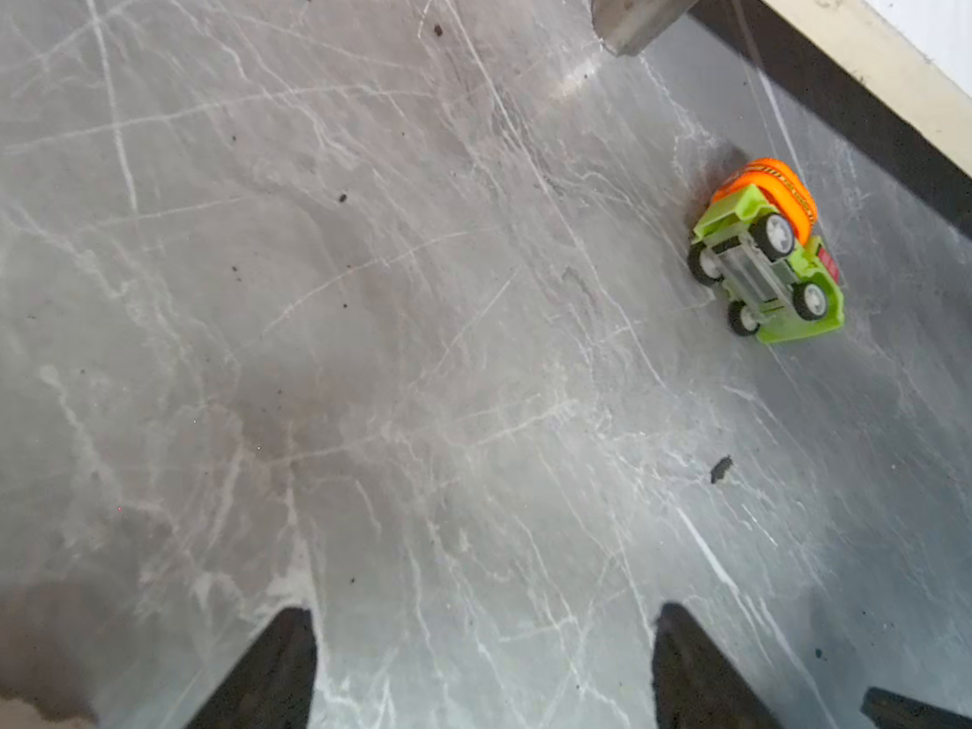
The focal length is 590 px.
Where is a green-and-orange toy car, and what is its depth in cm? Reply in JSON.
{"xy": [760, 255], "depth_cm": 18.1}
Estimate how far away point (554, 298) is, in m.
0.174
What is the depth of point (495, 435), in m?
0.159
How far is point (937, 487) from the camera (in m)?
0.231
